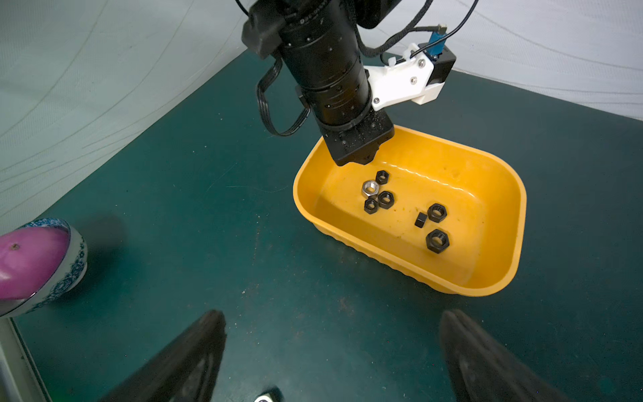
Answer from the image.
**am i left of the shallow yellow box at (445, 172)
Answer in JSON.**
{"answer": true}

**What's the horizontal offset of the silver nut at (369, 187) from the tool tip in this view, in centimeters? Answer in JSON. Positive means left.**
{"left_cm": -6}

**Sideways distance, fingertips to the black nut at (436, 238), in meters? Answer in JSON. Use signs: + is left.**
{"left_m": -0.14}

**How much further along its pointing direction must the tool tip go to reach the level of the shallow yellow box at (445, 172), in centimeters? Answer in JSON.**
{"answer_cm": 24}

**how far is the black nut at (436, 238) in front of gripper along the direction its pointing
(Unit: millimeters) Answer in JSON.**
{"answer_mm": 182}

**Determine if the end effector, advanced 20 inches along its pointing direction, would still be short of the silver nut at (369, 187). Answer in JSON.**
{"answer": false}

